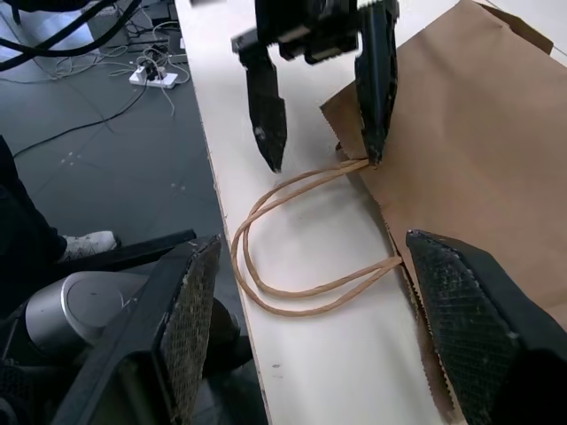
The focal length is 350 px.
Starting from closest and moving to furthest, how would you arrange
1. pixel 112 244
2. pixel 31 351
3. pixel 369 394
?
pixel 369 394 → pixel 31 351 → pixel 112 244

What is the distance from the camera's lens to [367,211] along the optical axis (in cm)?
23.3

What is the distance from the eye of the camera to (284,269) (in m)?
0.21

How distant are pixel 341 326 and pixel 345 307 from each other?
1.1 centimetres

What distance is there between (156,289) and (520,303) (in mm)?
70

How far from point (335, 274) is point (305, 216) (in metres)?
0.04

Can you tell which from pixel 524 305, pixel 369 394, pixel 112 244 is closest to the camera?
pixel 524 305

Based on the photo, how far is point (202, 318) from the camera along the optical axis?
8.4cm

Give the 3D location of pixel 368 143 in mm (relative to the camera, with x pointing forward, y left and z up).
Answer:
(184, -47, 36)

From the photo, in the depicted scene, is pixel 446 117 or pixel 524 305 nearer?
pixel 524 305

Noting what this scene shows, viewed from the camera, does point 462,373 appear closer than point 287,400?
Yes

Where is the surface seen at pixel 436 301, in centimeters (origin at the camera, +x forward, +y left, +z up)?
(8.6, -3.9, -2.2)

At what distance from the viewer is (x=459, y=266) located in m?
0.07

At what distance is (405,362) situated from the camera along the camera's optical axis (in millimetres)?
180

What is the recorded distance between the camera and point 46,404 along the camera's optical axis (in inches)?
11.34

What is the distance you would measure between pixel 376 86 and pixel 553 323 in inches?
5.60

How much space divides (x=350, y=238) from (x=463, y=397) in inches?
5.94

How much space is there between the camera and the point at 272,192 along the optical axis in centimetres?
24.1

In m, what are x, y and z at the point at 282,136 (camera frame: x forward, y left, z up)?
(0.227, -0.002, 0.049)

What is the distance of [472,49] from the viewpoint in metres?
0.21

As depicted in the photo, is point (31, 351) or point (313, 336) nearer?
point (313, 336)

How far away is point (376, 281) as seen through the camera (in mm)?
205

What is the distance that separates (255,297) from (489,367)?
5.87 inches
